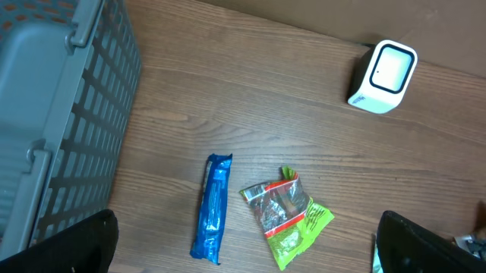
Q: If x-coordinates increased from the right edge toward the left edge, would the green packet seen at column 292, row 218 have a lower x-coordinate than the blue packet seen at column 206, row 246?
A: yes
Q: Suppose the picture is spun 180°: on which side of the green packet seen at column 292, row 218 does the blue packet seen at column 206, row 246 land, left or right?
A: right
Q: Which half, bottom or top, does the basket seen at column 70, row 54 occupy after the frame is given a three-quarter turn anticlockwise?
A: top
